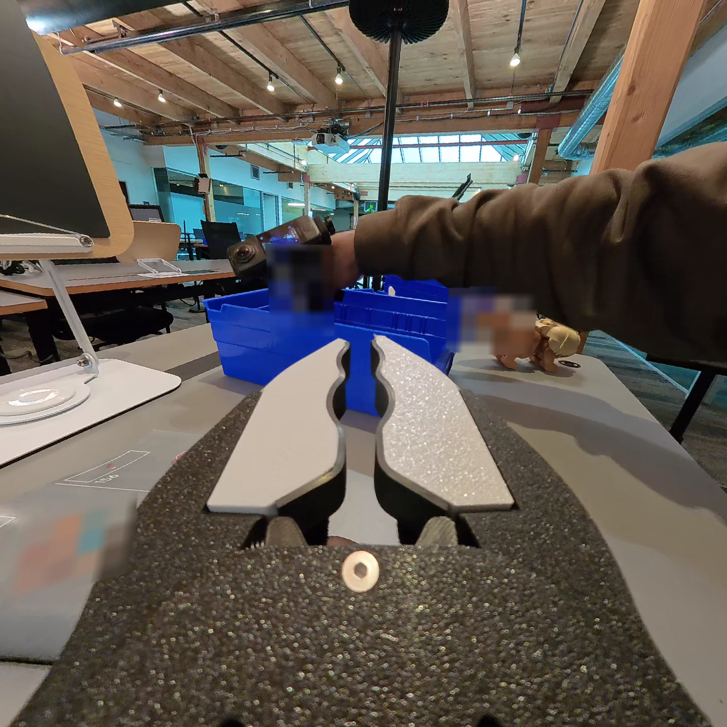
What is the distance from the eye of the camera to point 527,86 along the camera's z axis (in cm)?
483.5

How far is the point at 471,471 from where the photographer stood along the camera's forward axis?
71 mm

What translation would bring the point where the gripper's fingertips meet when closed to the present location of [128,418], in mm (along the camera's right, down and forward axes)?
(-238, 66, 166)

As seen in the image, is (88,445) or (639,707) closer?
(639,707)

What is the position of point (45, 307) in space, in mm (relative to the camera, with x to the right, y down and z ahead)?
(-1262, -221, 1209)

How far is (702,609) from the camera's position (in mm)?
176

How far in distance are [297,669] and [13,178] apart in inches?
19.25

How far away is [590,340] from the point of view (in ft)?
12.419

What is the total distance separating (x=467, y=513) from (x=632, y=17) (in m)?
5.594

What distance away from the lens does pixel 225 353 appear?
0.390m

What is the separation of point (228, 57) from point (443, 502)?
6767 millimetres

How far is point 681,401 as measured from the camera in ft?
7.392

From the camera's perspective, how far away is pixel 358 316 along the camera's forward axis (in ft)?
1.713

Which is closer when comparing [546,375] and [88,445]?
[88,445]

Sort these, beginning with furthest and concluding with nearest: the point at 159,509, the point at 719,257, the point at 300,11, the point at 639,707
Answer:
the point at 300,11 > the point at 719,257 > the point at 159,509 > the point at 639,707

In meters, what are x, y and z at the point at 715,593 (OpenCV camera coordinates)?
(0.214, 0.139, 0.185)

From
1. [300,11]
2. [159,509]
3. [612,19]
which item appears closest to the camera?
[159,509]

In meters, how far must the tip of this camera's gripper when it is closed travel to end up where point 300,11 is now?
4.359

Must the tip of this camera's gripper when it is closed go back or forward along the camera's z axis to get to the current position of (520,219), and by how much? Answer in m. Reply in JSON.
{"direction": "forward", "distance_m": 0.189}

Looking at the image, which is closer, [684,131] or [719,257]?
[719,257]

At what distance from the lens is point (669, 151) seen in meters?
3.938

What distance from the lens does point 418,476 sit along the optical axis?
0.070m

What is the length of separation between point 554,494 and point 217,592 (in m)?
0.067

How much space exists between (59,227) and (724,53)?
17.143 ft

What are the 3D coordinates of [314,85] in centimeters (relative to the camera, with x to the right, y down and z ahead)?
(-80.4, -453.4, 496.6)

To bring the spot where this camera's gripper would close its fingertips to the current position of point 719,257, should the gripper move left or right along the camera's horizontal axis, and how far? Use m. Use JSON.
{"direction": "right", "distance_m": 0.310}

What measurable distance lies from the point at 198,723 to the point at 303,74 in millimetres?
6545
